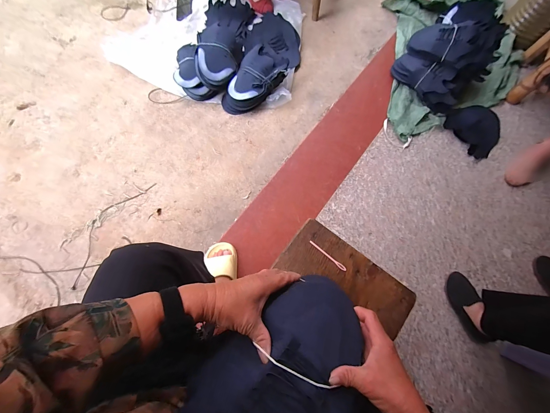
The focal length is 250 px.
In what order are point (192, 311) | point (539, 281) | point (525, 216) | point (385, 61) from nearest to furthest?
point (192, 311) → point (539, 281) → point (525, 216) → point (385, 61)

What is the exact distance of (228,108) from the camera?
1.059 metres

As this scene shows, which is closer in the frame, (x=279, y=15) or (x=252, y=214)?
(x=252, y=214)

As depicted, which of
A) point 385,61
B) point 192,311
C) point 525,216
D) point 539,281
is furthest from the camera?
point 385,61

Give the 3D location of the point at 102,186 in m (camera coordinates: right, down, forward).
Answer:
(-0.654, -0.074, 0.952)

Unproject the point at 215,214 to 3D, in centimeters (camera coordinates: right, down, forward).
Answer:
(-21.6, 2.9, 89.9)

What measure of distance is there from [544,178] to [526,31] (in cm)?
68.1

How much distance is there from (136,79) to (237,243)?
892 mm

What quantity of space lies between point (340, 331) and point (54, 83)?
4.914 feet

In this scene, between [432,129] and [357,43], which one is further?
[357,43]

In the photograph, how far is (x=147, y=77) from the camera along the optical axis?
1.128 meters

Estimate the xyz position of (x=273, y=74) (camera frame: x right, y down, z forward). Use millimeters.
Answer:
(-5, -525, 1015)

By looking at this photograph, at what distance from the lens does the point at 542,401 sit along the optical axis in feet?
2.326

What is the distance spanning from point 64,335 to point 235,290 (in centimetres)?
16.7

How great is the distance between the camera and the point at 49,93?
1097mm

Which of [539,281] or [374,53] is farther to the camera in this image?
[374,53]

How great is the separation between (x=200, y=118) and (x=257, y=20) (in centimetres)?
57.0

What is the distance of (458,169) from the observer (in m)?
0.999

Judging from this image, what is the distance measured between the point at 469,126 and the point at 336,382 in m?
1.166

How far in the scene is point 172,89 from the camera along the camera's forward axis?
3.676 ft

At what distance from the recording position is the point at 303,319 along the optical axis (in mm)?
323

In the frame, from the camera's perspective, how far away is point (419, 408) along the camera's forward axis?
10.87 inches

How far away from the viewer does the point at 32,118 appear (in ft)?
3.470
